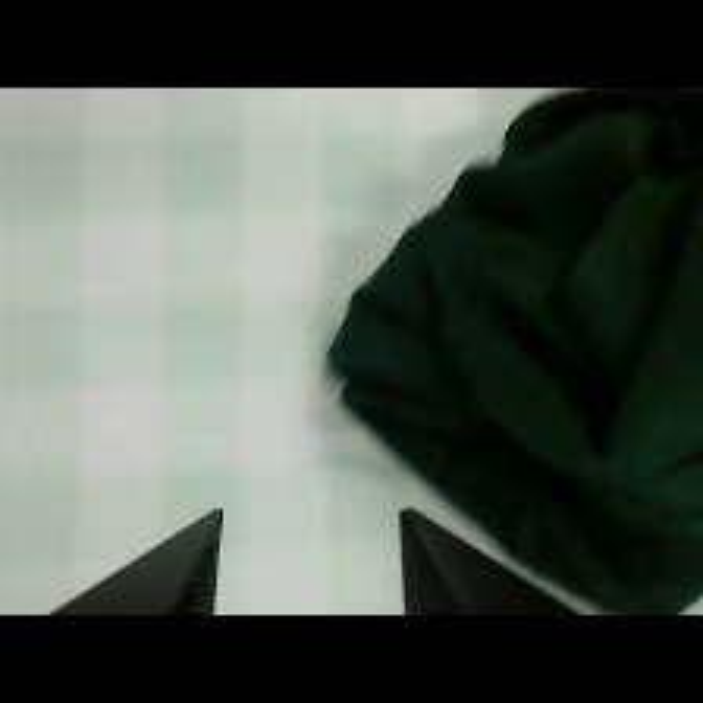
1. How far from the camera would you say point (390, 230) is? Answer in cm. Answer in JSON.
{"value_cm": 37.4}
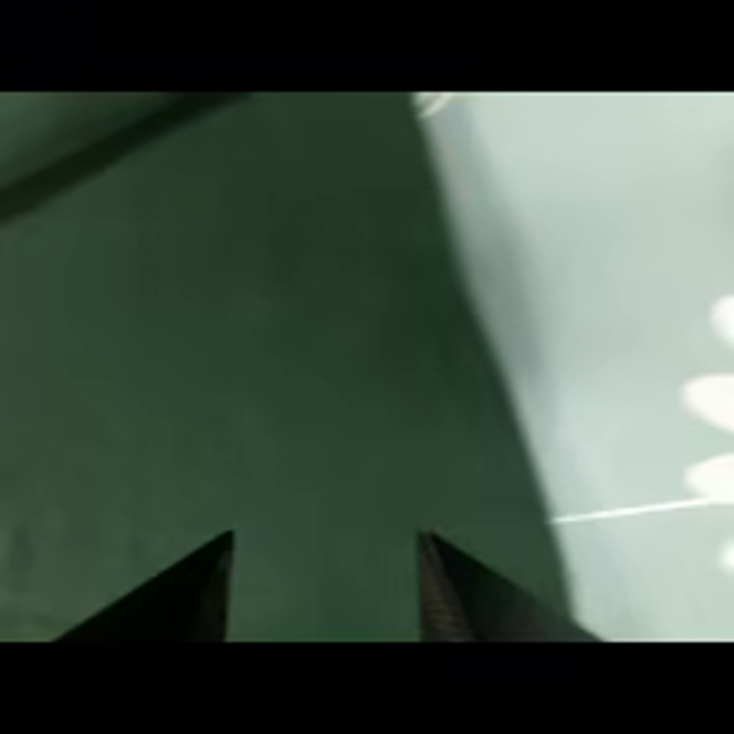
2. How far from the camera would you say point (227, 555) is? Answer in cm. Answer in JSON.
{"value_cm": 18.0}
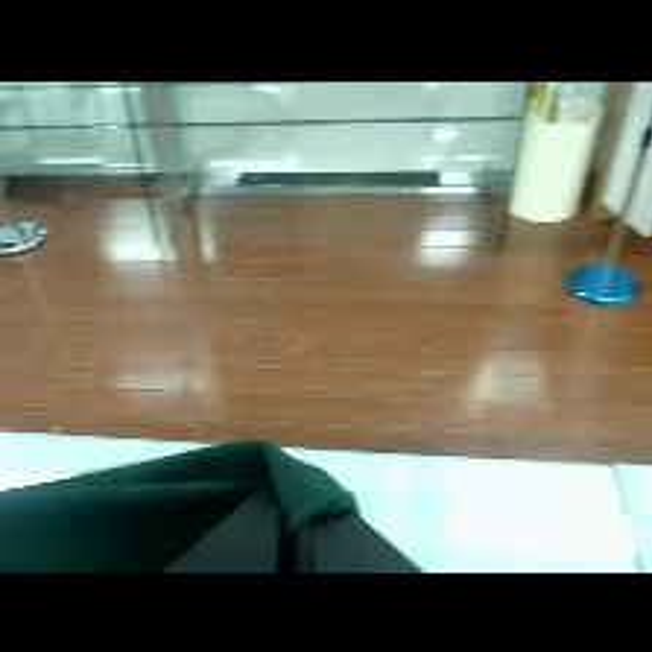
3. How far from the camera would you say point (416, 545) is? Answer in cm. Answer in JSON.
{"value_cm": 78.8}
